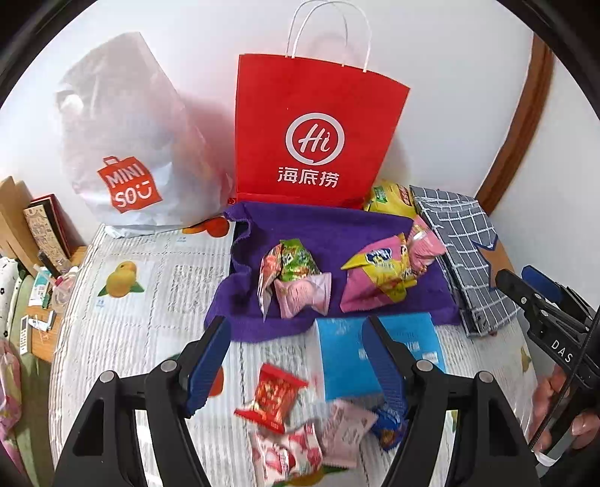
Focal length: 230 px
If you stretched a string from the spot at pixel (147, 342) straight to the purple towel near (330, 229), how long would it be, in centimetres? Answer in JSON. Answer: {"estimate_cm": 33.4}
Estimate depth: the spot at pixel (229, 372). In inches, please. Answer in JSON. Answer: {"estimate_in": 9.1}
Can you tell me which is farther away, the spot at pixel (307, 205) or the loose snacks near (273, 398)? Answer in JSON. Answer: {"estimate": "spot at pixel (307, 205)"}
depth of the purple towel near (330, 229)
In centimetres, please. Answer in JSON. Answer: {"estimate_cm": 39.7}
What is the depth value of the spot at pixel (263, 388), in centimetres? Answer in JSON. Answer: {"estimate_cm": 20.9}
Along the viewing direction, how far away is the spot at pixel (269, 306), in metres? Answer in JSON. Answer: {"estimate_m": 0.264}
